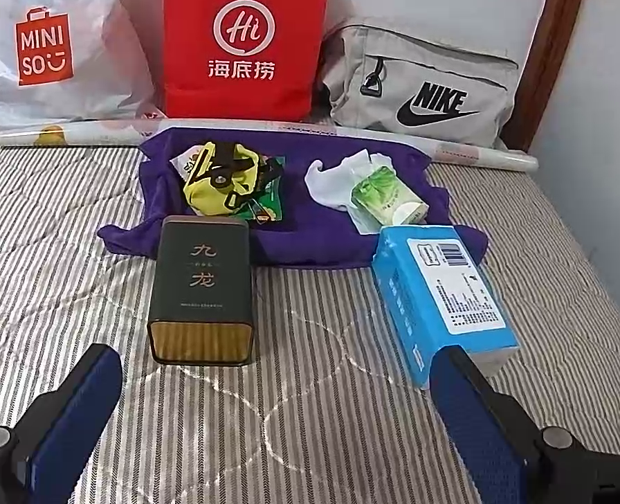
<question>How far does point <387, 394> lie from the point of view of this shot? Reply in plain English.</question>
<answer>The depth is 35.5cm.</answer>
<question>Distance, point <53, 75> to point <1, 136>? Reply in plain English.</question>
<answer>Just about 13.3cm.</answer>
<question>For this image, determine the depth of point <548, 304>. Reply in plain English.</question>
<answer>Approximately 47.6cm.</answer>
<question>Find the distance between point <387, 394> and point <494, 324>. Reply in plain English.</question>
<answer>I'd say 11.3cm.</answer>
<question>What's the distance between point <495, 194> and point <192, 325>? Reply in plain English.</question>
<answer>I'd say 52.6cm.</answer>
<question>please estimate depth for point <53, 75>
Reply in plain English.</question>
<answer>Maybe 45.1cm.</answer>
